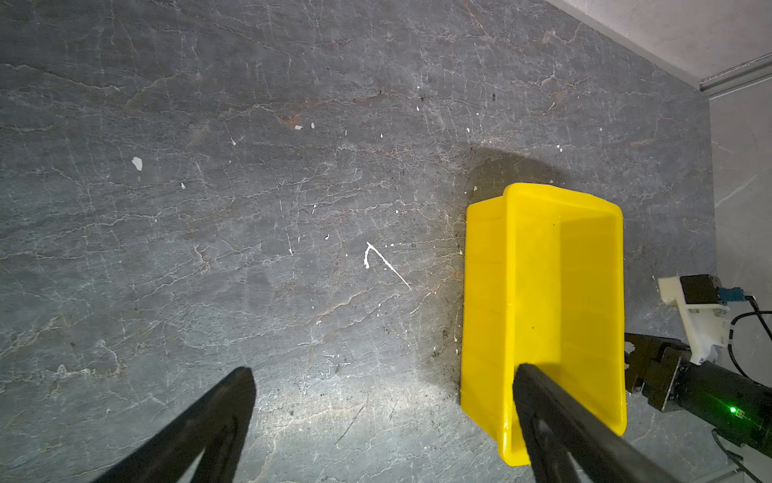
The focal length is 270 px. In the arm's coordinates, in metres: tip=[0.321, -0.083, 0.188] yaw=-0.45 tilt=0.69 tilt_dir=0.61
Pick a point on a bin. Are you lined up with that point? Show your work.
Bin: pixel (585, 293)
Where the gripper would land if lowered straight down: (317, 312)
Gap right in the picture: about 0.325 m
Gap up in the picture: about 0.008 m
Picture right, in the arm's axes = (cos(yaw), sin(yaw)) = (cos(-0.45), sin(-0.45)) = (0.900, -0.435)
Picture up, in the arm's axes = (-sin(yaw), cos(yaw)) = (0.435, 0.900)
Move = gap right * picture right + gap up * picture up = 0.325 * (0.900, -0.435) + 0.008 * (0.435, 0.900) = (0.296, -0.134) m
Goal = tip + move = (0.321, -0.083) + (0.296, -0.134) = (0.617, -0.217) m
Length of the move = sqrt(0.296^2 + (-0.134)^2) = 0.325 m
Lined up (within 0.02 m)? 0.325 >= 0.02, so no
